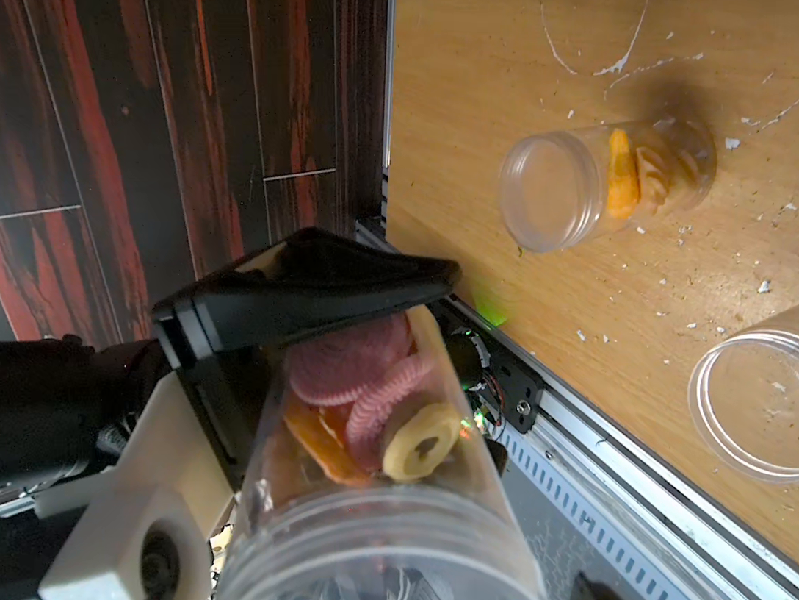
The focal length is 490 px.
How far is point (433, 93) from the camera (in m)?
0.548
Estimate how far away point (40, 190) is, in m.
0.563
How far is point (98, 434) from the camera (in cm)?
20.7
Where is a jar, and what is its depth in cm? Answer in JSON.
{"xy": [601, 176], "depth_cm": 27.8}
